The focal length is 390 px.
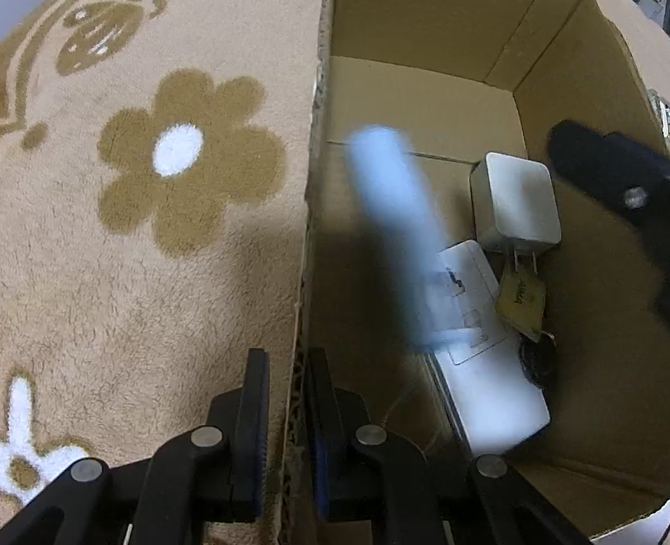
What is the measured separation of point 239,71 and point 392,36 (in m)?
0.100

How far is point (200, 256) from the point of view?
0.625 feet

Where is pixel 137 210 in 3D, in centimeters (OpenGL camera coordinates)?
(-10.8, 3.4, -19.4)

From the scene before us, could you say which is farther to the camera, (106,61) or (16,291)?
(106,61)

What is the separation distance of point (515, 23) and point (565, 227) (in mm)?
119

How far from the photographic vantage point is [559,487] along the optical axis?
13.9cm

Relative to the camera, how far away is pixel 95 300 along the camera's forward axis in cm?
17.9

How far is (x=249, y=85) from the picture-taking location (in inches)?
8.61

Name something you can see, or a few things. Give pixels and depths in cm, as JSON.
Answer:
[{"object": "tan key tag", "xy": [520, 296], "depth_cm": 18.9}, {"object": "cardboard box", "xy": [416, 5], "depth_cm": 17.8}, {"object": "white plug charger", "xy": [517, 205], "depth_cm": 19.1}]

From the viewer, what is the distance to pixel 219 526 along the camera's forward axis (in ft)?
0.527

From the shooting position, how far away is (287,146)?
209 millimetres

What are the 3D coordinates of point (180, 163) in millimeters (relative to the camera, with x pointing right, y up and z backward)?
(-86, 61, -202)

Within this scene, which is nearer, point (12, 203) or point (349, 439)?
point (349, 439)

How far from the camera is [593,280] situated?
16.2 centimetres

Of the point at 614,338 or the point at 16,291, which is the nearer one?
the point at 614,338

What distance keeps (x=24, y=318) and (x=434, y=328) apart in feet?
0.734

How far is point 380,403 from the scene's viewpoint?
17.9 centimetres

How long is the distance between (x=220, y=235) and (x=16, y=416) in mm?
163
